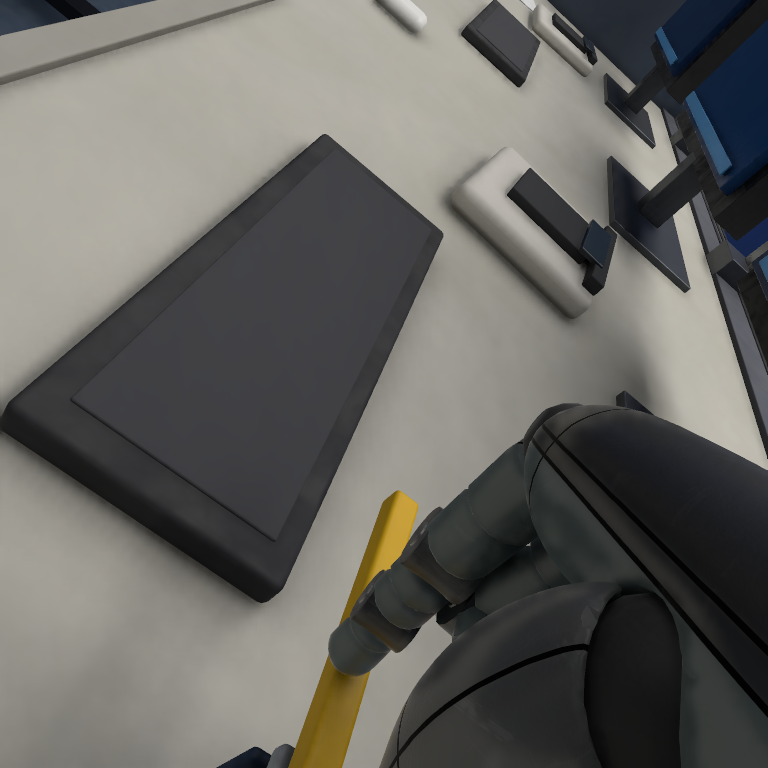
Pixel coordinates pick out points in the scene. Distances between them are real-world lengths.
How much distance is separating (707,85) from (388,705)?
137.7cm

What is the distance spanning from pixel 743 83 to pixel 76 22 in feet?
3.57

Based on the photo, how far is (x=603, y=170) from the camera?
1339mm

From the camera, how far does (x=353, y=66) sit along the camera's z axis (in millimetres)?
851

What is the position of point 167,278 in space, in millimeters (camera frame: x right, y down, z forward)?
(-126, -61, 399)

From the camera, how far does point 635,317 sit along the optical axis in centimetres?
93.3

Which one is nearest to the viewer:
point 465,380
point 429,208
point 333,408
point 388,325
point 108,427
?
point 108,427

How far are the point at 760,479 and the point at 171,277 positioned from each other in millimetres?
363

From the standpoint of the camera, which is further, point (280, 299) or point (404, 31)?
point (404, 31)

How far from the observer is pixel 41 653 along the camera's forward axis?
26.7cm

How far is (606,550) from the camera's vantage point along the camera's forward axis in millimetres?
97

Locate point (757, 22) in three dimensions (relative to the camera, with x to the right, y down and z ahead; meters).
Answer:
(0.825, -0.799, 1.515)

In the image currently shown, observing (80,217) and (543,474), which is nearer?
(543,474)

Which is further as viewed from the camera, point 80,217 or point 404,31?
point 404,31

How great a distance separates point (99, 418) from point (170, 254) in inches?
6.49

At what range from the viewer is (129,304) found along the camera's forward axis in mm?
370

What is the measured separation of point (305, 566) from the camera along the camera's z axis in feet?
1.20

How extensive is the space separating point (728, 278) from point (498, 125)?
23.80 inches

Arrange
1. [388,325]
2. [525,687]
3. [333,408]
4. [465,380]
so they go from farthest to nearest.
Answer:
[465,380] → [388,325] → [333,408] → [525,687]

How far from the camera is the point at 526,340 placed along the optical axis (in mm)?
688

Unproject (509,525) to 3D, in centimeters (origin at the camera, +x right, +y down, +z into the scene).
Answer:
(2.9, 3.2, 15.6)

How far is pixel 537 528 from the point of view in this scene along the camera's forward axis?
0.407 feet

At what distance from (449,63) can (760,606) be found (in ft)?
3.91
